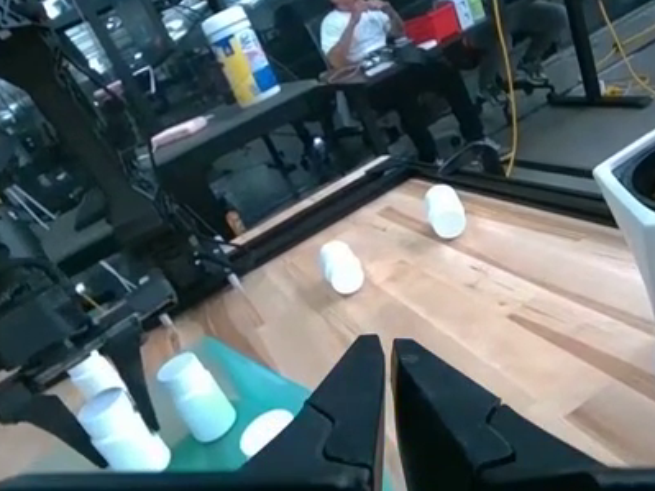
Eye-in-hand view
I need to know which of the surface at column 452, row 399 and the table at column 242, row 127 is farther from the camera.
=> the table at column 242, row 127
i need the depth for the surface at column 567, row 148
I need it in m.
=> approx. 2.853 metres
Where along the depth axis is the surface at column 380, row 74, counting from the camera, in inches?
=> approx. 98.6 inches
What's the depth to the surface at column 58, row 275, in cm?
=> approx. 39.3 centimetres
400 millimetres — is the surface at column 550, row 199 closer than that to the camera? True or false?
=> false
